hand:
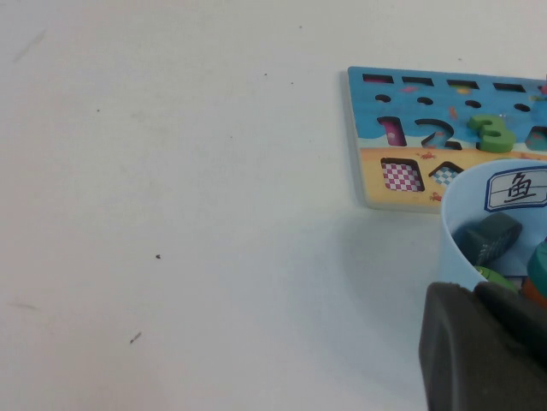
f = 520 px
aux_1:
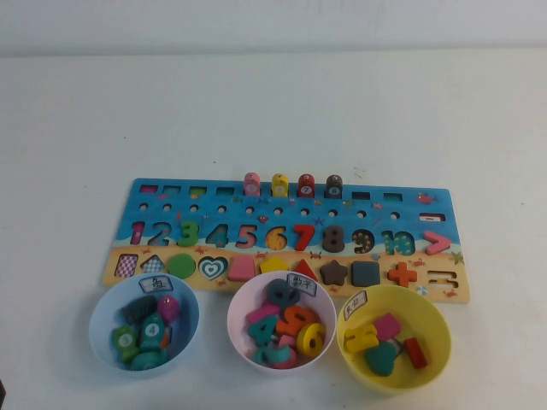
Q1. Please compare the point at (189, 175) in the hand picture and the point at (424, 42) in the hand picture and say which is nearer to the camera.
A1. The point at (189, 175) in the hand picture

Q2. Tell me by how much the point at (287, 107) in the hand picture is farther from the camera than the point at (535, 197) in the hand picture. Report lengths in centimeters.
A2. 13.8 centimetres

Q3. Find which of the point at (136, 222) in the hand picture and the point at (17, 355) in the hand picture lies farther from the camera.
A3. The point at (136, 222) in the hand picture

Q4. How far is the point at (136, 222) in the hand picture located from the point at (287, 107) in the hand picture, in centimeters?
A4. 18.0 centimetres

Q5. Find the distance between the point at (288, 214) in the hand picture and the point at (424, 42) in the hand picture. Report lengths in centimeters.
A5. 31.1 centimetres

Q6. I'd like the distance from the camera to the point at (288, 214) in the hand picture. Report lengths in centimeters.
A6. 34.9 centimetres

